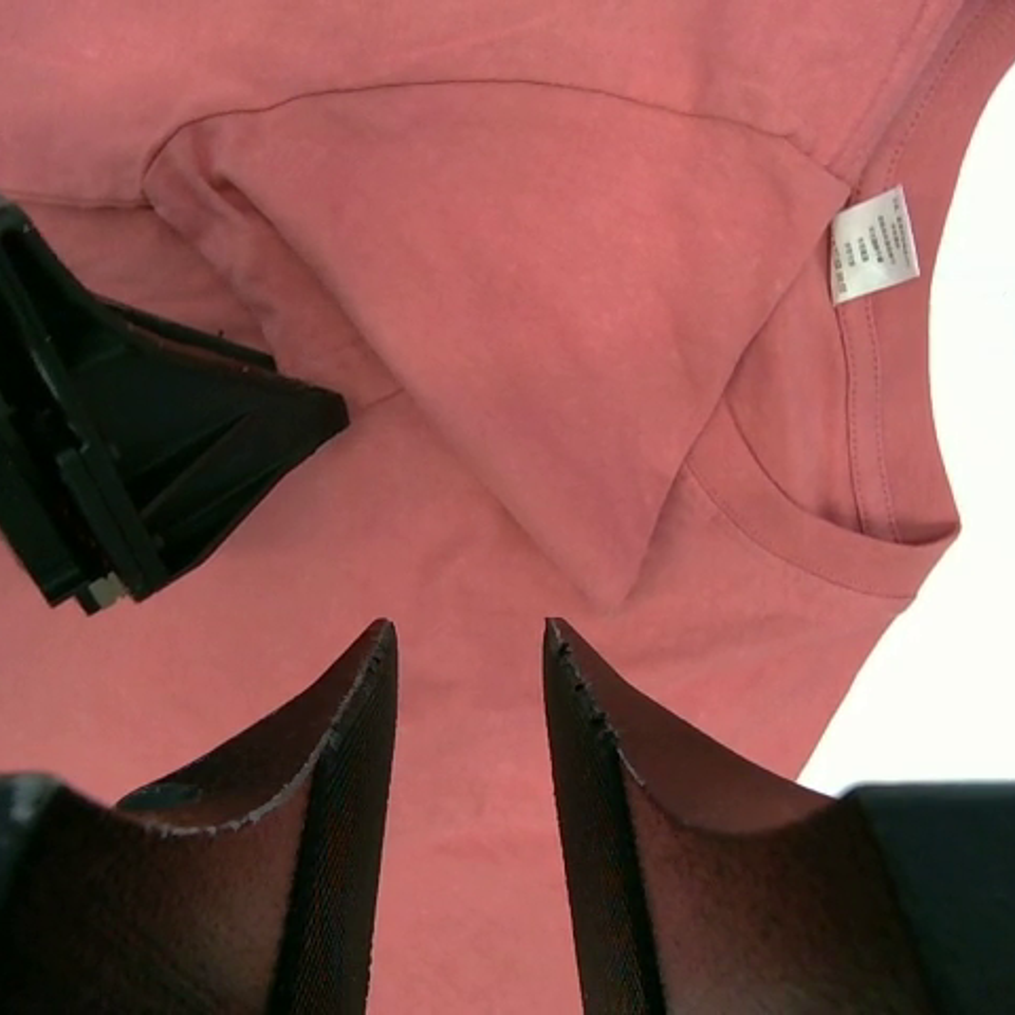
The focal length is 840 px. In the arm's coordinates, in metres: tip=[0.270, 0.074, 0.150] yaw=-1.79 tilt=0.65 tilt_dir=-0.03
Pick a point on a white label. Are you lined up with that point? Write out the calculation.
White label: pixel (874, 259)
Spot straight below the gripper: (528, 491)
Error right in the image ≈ 0.097 m
Error up in the image ≈ 0.070 m
Image right, in the arm's axes = (cos(yaw), sin(yaw)) = (cos(-1.79), sin(-1.79)) = (-0.217, -0.976)
Image up, in the arm's axes = (-sin(yaw), cos(yaw)) = (0.976, -0.217)
Move = error right × image right + error up × image up = 0.097 × (-0.217, -0.976) + 0.070 × (0.976, -0.217) = (0.047, -0.110) m
New position = tip + move = (0.270, 0.074) + (0.047, -0.110) = (0.317, -0.036) m
Distance to move = √(0.047² + (-0.110)²) = 0.120 m
Lined up (within 0.02 m)? 0.120 ≥ 0.02, so no
